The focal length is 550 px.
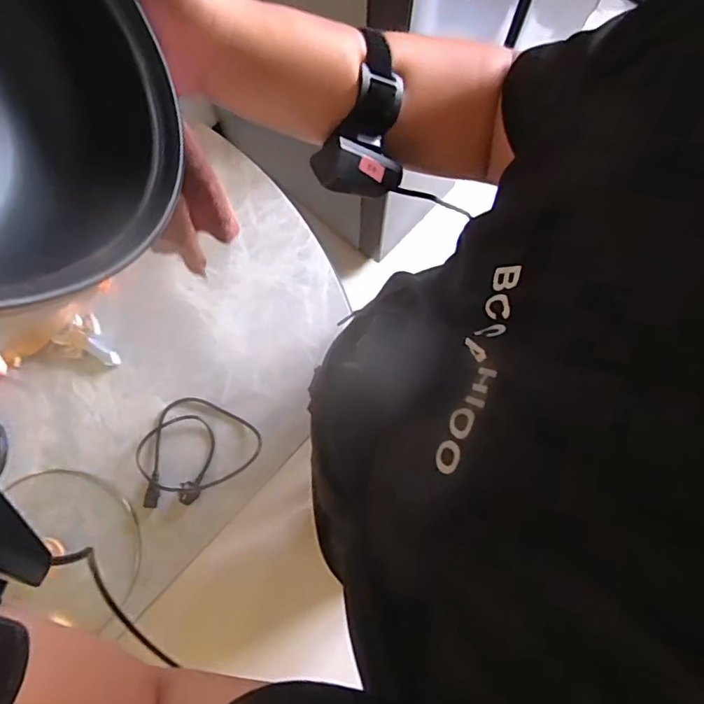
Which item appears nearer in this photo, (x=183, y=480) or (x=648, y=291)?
(x=648, y=291)

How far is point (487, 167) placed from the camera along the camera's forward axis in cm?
49.1

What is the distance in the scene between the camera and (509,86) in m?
0.416

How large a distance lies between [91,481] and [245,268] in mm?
432

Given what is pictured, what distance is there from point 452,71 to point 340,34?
9.2 cm

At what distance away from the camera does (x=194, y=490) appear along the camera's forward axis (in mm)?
850

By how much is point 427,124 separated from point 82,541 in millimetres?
791

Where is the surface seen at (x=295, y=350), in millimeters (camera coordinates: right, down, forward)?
(-96, -3, 941)

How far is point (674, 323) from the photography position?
0.363m

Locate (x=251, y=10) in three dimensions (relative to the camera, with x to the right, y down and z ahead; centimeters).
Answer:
(-6.2, -21.1, 34.2)

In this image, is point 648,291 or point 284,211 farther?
point 284,211

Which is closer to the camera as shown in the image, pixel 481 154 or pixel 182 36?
pixel 182 36

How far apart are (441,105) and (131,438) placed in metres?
0.720

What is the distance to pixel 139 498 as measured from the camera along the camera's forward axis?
2.824 feet

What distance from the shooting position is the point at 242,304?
3.091 ft

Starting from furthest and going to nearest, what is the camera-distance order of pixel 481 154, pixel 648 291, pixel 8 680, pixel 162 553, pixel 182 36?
1. pixel 162 553
2. pixel 481 154
3. pixel 648 291
4. pixel 182 36
5. pixel 8 680

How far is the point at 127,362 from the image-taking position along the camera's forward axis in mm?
924

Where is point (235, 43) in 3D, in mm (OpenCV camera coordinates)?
(-71, -188, 337)

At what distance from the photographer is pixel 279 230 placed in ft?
3.202

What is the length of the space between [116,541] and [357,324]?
618mm

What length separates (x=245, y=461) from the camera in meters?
0.884

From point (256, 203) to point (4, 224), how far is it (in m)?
0.734

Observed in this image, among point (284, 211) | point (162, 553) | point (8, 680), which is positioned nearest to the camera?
point (8, 680)
